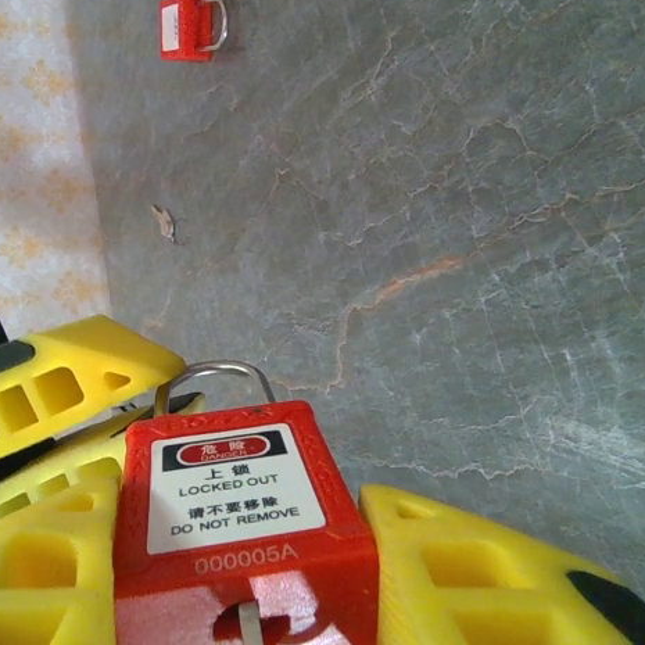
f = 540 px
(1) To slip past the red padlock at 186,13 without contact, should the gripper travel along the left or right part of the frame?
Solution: right
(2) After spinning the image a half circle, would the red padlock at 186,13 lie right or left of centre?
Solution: right
